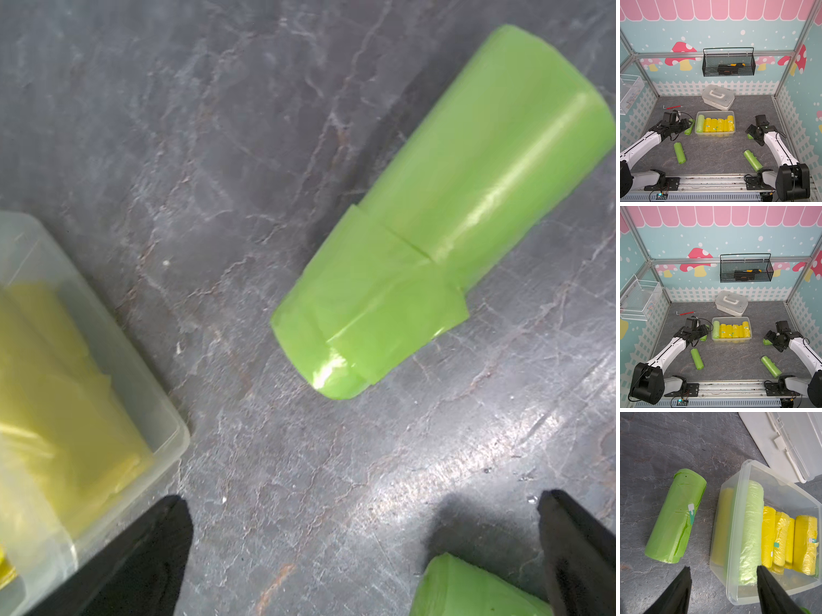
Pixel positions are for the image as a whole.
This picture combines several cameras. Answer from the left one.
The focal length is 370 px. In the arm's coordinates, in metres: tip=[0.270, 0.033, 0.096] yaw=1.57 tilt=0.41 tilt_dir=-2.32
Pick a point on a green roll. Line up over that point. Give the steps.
Green roll: at (444, 226)
Going straight down, the gripper lands at: (418, 391)
Error right in the image ≈ 0.013 m
Error up in the image ≈ 0.072 m
Image right, in the arm's axes = (cos(yaw), sin(yaw)) = (cos(1.57), sin(1.57)) = (0.001, 1.000)
Image up, in the arm's axes = (-sin(yaw), cos(yaw)) = (-1.000, 0.001)
Move = error right * image right + error up * image up = 0.013 * (0.001, 1.000) + 0.072 * (-1.000, 0.001) = (-0.072, 0.013) m
Goal = tip + move = (0.270, 0.033) + (-0.072, 0.013) = (0.198, 0.046) m
Distance to move = sqrt((-0.072)^2 + 0.013^2) = 0.073 m
Lined up before the move (within 0.02 m)? 0.073 >= 0.02, so no
